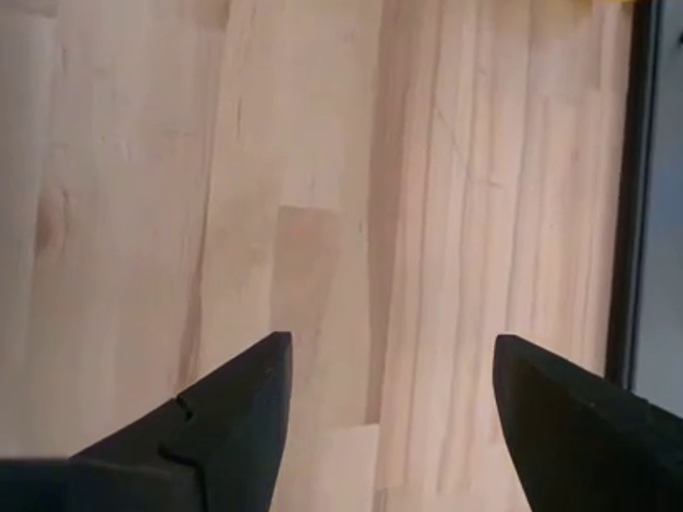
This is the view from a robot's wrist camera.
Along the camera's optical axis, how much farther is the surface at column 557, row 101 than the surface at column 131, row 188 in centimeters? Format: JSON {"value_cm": 15.3}
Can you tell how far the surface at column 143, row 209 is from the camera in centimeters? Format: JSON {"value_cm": 32.3}
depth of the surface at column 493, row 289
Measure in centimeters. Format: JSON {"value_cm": 44.3}
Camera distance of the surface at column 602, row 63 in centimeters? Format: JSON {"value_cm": 49.8}
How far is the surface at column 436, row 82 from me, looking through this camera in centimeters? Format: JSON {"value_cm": 41.5}
